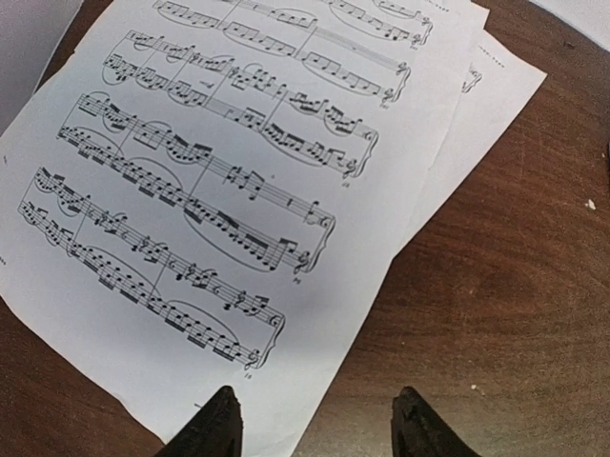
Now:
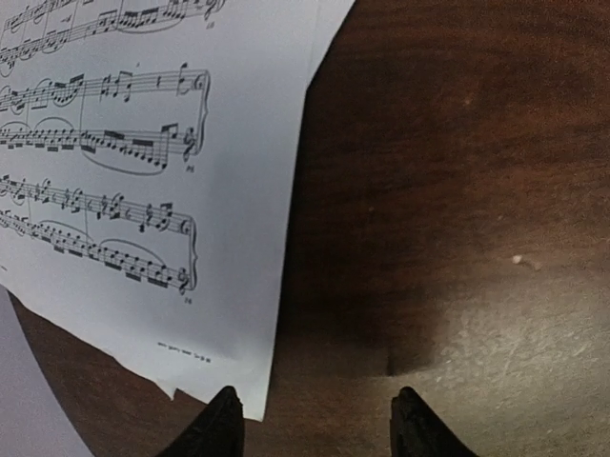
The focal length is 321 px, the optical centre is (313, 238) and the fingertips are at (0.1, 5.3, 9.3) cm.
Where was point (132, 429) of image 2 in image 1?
out of view
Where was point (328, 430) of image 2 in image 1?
out of view
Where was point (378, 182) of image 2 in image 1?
[412, 327]
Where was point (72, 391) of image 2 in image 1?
[23, 418]
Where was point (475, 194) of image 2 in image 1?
[460, 345]
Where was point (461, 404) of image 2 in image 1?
out of view
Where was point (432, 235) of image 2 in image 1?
[431, 365]
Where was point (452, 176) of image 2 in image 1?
[451, 333]
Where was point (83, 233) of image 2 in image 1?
[150, 284]
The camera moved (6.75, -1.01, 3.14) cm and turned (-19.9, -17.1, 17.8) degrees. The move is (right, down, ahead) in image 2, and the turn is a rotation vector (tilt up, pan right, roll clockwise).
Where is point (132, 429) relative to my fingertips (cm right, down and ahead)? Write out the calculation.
Same point in image 1: out of view, so can't triangulate
Estimated depth: about 14.6 cm
Right of the camera: about -10.7 cm
Down from the camera: about 11.4 cm
Offset = (right, down, depth) - fingertips = (-10.7, 11.4, 14.6) - (0.1, 5.3, 9.3) = (-10.8, 6.1, 5.3) cm
If I closed now, would that point be between the fingertips? no
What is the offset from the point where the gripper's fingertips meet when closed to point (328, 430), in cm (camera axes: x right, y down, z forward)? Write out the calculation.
Same point in image 1: out of view, so can't triangulate
Estimated depth: about 11.5 cm
Right of the camera: about 0.6 cm
Down from the camera: about 7.9 cm
Offset = (right, down, depth) - fingertips = (0.6, 7.9, 11.5) - (0.1, 5.3, 9.3) = (0.5, 2.6, 2.2) cm
If I closed now, would that point be between the fingertips? no
